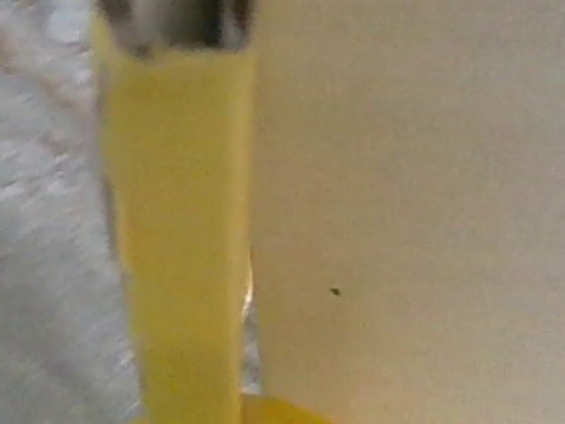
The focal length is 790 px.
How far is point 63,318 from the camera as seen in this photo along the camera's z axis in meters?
0.124

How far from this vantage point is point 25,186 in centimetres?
12.1

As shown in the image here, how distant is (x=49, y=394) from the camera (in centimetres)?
12.2

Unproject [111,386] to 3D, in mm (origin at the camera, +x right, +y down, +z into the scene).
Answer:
(-27, 28, 127)

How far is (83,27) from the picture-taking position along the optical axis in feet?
0.415

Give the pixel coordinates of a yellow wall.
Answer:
[182,273]

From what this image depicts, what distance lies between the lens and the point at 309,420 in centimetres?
8.6

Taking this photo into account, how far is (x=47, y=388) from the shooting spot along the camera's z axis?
0.122 metres

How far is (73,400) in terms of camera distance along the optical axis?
12.4 centimetres

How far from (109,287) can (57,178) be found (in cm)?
2.0

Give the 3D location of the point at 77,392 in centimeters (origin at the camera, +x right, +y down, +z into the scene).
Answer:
(-3.2, 2.8, 12.4)

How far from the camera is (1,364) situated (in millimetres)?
119
